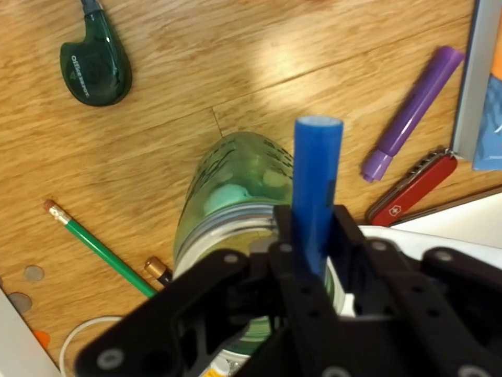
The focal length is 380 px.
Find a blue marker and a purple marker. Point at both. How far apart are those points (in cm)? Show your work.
Blue marker: pixel (318, 131), depth ≈ 13.9 cm
Purple marker: pixel (448, 58), depth ≈ 29.3 cm
Gap in the image plane ≈ 15.3 cm
Depth gap = 29.3 - 13.9 = 15.4 cm
Total distance = √(gap in the image plane² + depth gap²) = √(15.3² + 15.4²) = 21.7 cm
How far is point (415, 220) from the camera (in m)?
0.345
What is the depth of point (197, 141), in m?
0.329
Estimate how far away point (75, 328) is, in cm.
39.7
